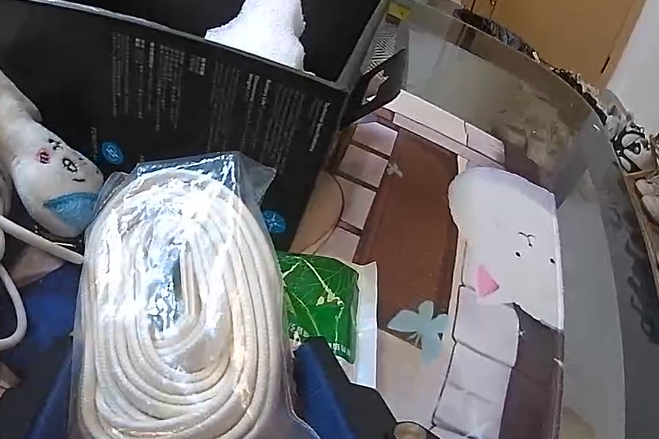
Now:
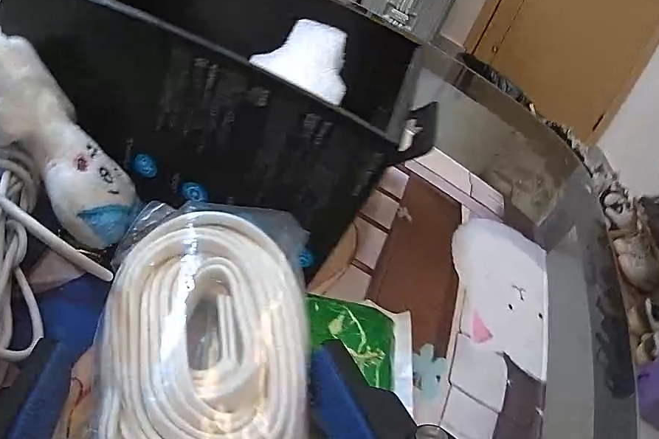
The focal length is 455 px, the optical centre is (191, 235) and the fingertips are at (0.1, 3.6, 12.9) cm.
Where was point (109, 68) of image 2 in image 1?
[70, 65]
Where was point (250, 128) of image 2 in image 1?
[201, 100]
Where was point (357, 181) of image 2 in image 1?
[313, 136]
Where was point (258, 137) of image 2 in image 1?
[205, 108]
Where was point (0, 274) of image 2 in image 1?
out of view
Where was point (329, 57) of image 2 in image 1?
[285, 21]
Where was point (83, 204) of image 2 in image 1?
[49, 195]
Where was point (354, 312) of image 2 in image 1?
[315, 264]
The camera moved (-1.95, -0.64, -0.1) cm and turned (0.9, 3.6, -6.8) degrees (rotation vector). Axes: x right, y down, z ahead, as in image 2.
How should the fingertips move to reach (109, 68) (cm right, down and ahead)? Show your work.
Match in image 1: (70, 65)
Lens distortion: too large to triangulate
Depth by eye: about 14.5 cm
Right of the camera: about -2.8 cm
Down from the camera: about -5.7 cm
From the fingertips = (right, down, depth) - fingertips = (-2.8, -5.7, 14.5) - (0.1, 3.6, 12.9) = (-2.9, -9.3, 1.6) cm
If I closed now, would that point be between the fingertips? no
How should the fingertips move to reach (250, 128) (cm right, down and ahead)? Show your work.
Match in image 1: (201, 100)
Lens distortion: small
Without the rotation = (201, 100) rotated by (-0.9, -3.6, 6.8) degrees = (188, 108)
Disparity in x = 188 - 250 = -62 px
Pixels from centre = 188 - 191 = -3 px
Depth = (focal length * move right - pixels from centre * move ahead) / disparity = (455 * (-1.95) - (-3) * (-0.1)) / (-62) = (-887.25 - 0.3) / (-62) = -887.55 / (-62) = 14.3 cm
Right of the camera = (x - centre x) * depth / focal length = (250 - 191) * 14.3 / 455 = 1.9 cm
Down from the camera = (y - centre y) * depth / focal length = (128 - 235) * 14.3 / 455 = -3.4 cm
From the fingertips = (right, down, depth) - fingertips = (1.9, -3.4, 14.3) - (0.1, 3.6, 12.9) = (1.8, -7.0, 1.4) cm
If I closed now, would that point be between the fingertips? no
